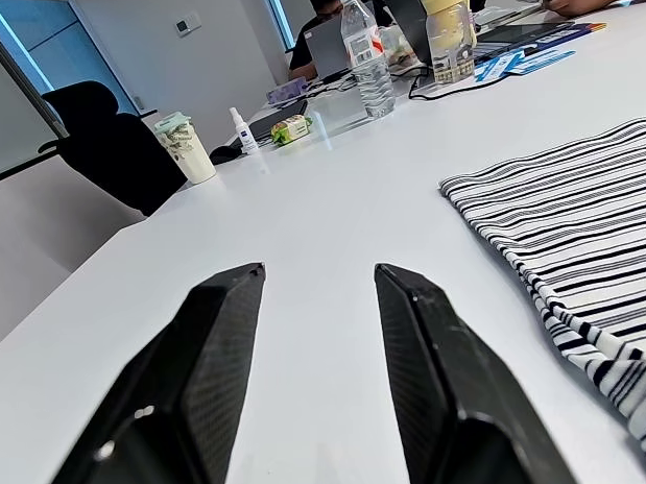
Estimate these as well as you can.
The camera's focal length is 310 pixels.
The nearer to the camera, of the lidded cup seen at (186, 146) and pixel (438, 312), is pixel (438, 312).
The estimated depth of pixel (320, 382) from the camera is 20.1 cm.
The depth of pixel (465, 293) is 21.3 cm.
